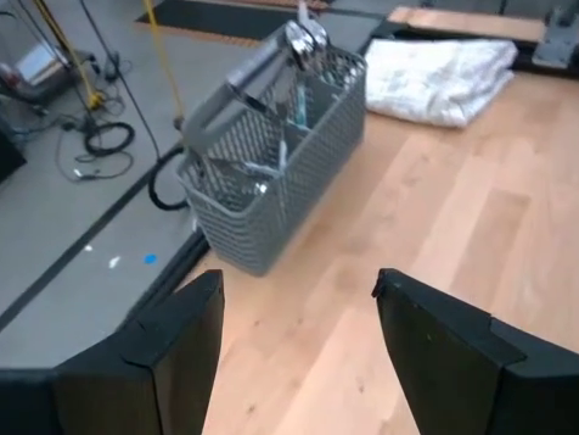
[request] Is the basket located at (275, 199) still farther away than 500 millimetres along the line the tool tip is pointing? Write 1 for yes and 0 for no.
[reply] 0
